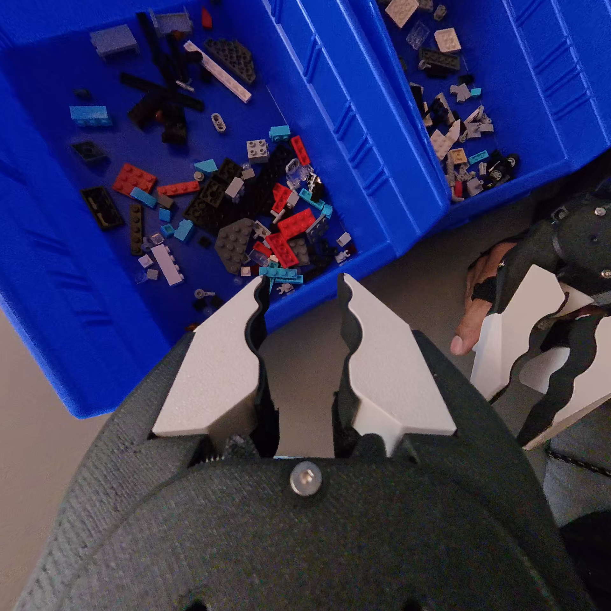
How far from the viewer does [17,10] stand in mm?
179

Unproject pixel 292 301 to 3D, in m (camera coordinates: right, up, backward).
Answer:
(-0.009, 0.003, -0.179)

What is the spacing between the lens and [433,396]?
70 mm

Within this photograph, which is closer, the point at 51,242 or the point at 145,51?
the point at 51,242

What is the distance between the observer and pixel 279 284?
225 millimetres

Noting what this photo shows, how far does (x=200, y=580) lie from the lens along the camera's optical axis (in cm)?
3.9

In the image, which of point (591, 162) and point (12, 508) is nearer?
point (12, 508)

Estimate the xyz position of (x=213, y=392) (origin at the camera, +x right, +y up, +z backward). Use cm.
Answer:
(-2.6, -2.4, -7.2)

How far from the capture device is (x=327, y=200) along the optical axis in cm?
24.0

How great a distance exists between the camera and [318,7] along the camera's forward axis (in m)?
0.15

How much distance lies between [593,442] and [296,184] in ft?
1.31

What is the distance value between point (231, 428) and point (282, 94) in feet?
0.86

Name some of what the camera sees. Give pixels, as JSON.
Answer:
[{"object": "blue bin", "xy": [360, 254]}]

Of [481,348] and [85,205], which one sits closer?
[481,348]

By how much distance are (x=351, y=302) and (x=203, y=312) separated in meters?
0.15

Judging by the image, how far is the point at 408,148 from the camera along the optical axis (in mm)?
151

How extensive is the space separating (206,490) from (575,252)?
0.23 metres

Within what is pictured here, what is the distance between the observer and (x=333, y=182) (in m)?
0.22
